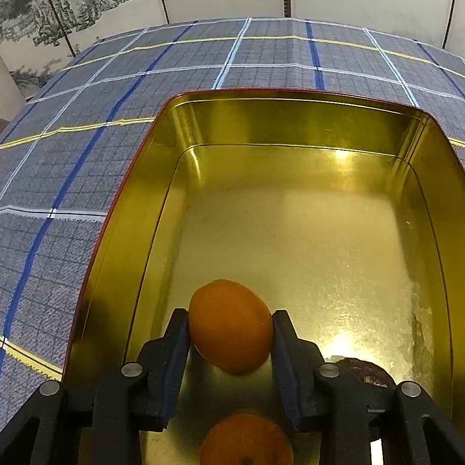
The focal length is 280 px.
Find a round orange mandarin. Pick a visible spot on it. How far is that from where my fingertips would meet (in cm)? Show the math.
Where the fingertips would meet: at (227, 316), depth: about 13.1 cm
Round orange mandarin: at (230, 325), depth: about 9.9 cm
Forward = object depth - fingertip depth = 9.9 - 13.1 = -3.2 cm
Right of the fingertips: about 0.1 cm
Down from the fingertips: about -0.5 cm
Distance = sqrt(forward^2 + right^2 + down^2) = sqrt((-3.2)^2 + 0.1^2 + (-0.5)^2) = 3.2 cm
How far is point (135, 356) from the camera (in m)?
0.129
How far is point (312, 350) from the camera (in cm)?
8.6
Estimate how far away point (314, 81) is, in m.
0.238
